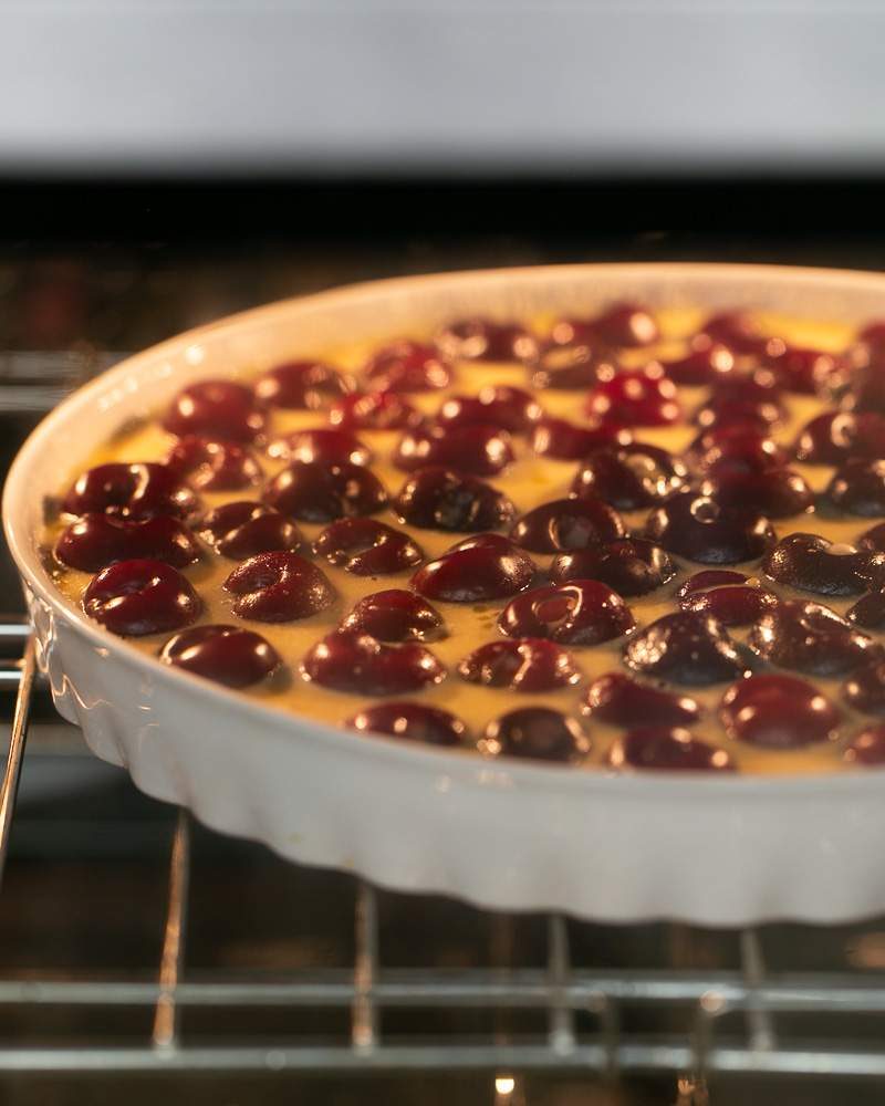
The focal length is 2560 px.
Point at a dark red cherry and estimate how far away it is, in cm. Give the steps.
Location: (125, 542)
Opposite edges: (55, 543), (196, 542)
Span in pixels = √((196 − 55)² + (543 − 542)²) = 141 px
Actual span ≈ 2.4 cm
Distance = focal length × actual span ÷ span in pixels = 2560 × 2.4 ÷ 141 = 43.6 cm
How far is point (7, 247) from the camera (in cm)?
51.4
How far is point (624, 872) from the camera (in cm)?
36.4
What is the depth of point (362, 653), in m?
0.402
